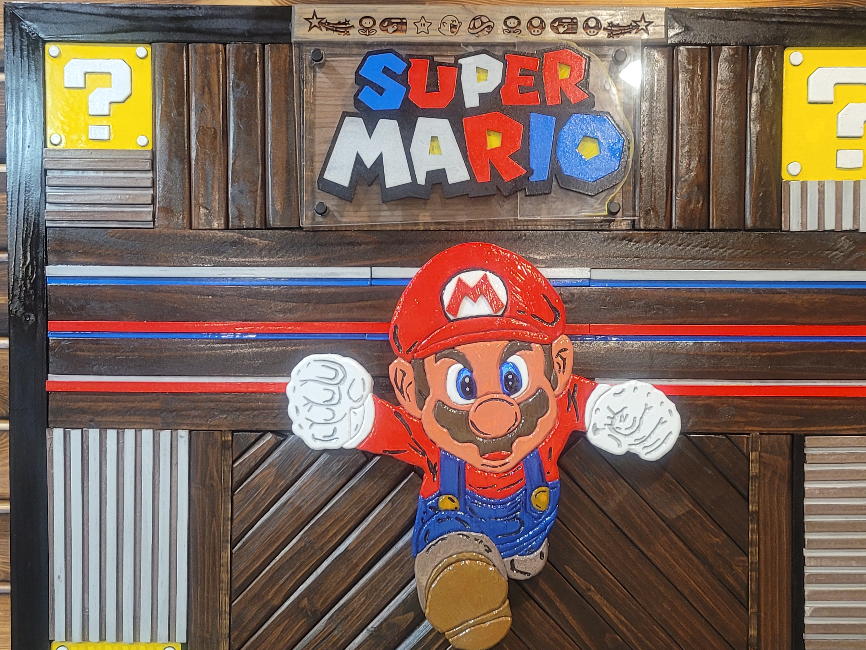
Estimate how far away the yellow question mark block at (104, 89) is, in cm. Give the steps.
Endpoints: (45, 95), (152, 95)
True size ≈ 10.4 cm
Size in pixels = 152 - 45 = 107 px
Focal length ≈ 830 px
Depth = focal length × true size / size in pixels = 830 × 10.4 / 107 = 80.7 cm
